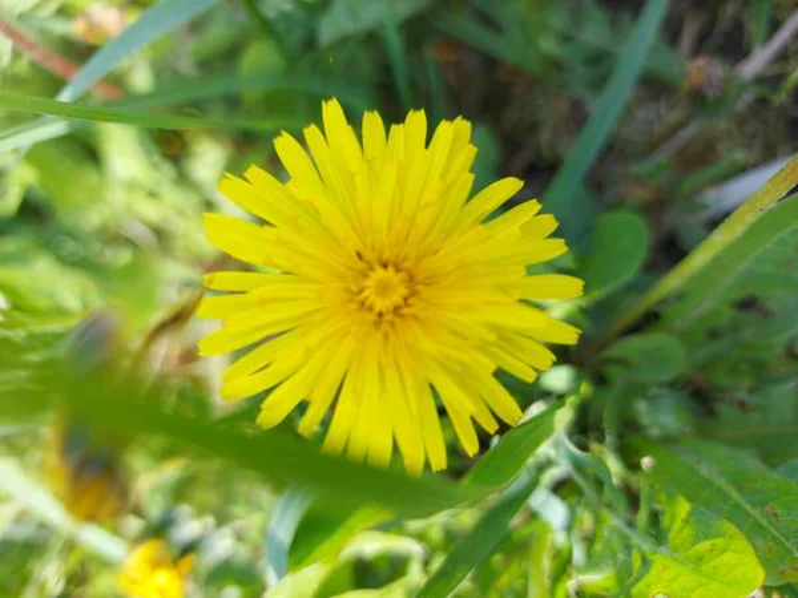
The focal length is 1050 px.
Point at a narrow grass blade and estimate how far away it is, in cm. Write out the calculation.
Pixel: (285, 530)
Edge pixels: (269, 584), (298, 487)
Apparent span = √((298 − 269)² + (584 − 487)²) = 101 px
Real span ≈ 1.2 cm
Distance from the camera = focal length × real span ÷ apparent span = 1050 × 1.2 ÷ 101 = 12.5 cm
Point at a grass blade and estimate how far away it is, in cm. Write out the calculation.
Pixel: (519, 447)
Edge pixels: (466, 487), (577, 398)
Apparent span = √((577 − 466)² + (487 − 398)²) = 142 px
Real span ≈ 1.6 cm
Distance from the camera = focal length × real span ÷ apparent span = 1050 × 1.6 ÷ 142 = 11.8 cm
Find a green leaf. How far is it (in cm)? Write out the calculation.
Pixel: (240, 445)
Edge pixels: (0, 370), (483, 493)
Apparent span = √((483 − 0)² + (493 − 370)²) = 498 px
Real span ≈ 3.7 cm
Distance from the camera = focal length × real span ÷ apparent span = 1050 × 3.7 ÷ 498 = 7.8 cm
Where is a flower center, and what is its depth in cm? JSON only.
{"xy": [385, 290], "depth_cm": 12.0}
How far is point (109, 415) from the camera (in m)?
0.074
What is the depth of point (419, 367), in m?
0.116
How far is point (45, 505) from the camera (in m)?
0.145
